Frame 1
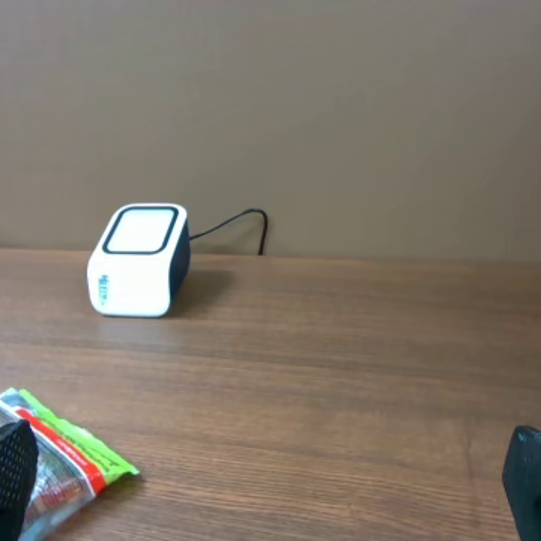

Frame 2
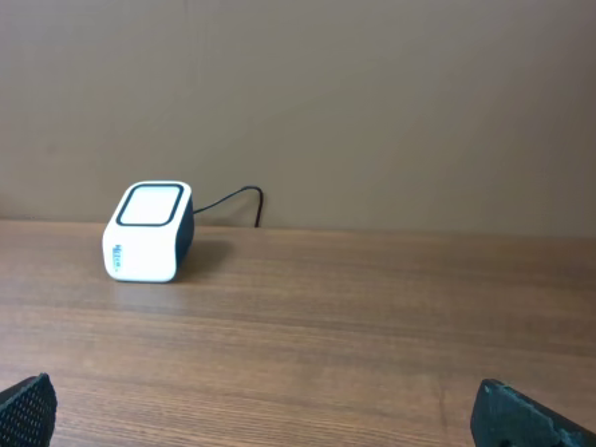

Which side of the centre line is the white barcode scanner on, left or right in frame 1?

left

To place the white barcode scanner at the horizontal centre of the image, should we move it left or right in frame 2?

right

